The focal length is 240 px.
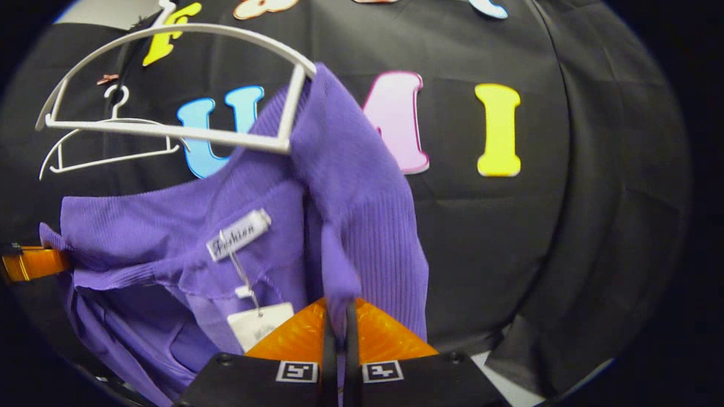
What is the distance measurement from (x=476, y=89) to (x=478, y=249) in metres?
0.535

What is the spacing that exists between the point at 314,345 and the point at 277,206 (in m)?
0.107

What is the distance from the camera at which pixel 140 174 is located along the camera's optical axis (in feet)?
1.953

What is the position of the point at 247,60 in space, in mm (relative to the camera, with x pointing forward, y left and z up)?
(525, 334, 485)

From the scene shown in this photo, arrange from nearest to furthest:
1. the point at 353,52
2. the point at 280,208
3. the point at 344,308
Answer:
the point at 344,308 < the point at 280,208 < the point at 353,52

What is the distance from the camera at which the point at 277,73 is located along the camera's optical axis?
0.542 m

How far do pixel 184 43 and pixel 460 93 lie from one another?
38.47 inches

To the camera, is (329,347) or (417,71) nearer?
(329,347)

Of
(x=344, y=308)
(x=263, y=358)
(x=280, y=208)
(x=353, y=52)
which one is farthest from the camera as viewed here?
(x=353, y=52)

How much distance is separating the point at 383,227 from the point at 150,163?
91.1cm

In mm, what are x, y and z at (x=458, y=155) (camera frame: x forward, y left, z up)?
(585, -261, 142)

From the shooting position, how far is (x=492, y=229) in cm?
64.2

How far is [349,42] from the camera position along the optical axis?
517mm

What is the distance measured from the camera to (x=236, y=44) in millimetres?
506

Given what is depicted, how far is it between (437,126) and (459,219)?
294 mm

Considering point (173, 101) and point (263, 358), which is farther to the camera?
point (173, 101)

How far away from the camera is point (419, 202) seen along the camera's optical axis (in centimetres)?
61.6

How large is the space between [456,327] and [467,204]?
24.01 inches

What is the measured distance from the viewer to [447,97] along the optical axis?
550 millimetres

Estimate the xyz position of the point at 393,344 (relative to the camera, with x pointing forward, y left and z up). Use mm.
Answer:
(86, -15, -70)

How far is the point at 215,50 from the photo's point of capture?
503 mm

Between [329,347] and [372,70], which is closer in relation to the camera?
[329,347]

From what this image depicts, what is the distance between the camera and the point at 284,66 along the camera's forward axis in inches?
21.21
